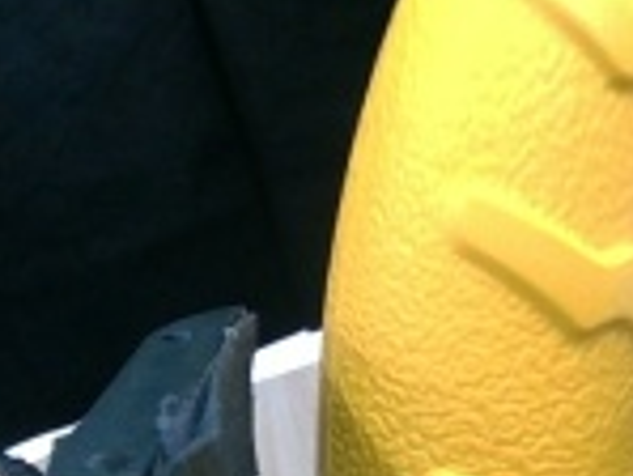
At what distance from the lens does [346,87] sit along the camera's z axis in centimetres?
122.5

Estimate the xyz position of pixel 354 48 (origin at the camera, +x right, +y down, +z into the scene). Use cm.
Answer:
(5.3, -23.9, 120.5)

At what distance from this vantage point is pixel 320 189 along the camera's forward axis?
1.282m

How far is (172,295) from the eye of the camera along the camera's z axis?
128.1cm

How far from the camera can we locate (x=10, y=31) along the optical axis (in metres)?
1.098

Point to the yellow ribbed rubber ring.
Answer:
[516, 431]

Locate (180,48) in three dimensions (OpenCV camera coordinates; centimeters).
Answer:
(-15.9, -22.5, 116.2)

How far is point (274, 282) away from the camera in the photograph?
1.321 meters

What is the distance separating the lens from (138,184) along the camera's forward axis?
120.7 cm

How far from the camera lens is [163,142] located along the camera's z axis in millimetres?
1198

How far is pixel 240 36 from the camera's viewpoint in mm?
1172
